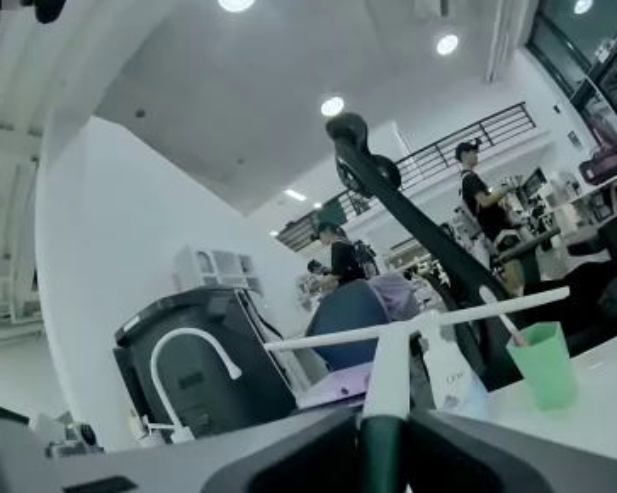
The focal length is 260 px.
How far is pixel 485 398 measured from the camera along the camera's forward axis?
0.218 metres

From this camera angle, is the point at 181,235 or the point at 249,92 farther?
the point at 249,92

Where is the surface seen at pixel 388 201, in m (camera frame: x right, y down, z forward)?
(0.136, -0.082, 0.435)

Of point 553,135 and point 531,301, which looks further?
point 553,135

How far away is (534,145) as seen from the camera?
3918 millimetres

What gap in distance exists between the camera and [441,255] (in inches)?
15.77

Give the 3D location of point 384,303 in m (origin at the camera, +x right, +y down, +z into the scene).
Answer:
(0.308, 0.232, 1.000)

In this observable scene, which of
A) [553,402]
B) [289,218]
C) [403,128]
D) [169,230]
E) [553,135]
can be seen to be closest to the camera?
[553,402]

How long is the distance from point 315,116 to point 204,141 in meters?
2.254

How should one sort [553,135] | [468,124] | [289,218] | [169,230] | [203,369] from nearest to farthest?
[203,369] < [169,230] < [553,135] < [468,124] < [289,218]

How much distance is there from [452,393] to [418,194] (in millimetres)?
5820

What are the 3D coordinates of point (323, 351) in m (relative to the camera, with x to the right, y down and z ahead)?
(0.055, 0.480, 1.130)

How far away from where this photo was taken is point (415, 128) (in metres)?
5.526

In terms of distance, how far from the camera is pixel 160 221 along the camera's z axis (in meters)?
2.660

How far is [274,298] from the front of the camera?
11.724 feet

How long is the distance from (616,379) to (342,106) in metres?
6.002

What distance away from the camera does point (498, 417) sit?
0.209m

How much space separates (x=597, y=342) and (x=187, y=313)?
121.9 centimetres

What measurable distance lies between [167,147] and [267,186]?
2436 mm

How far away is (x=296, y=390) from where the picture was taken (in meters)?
1.125

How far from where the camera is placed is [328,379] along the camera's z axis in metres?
0.907

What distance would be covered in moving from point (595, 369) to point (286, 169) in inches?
258.36
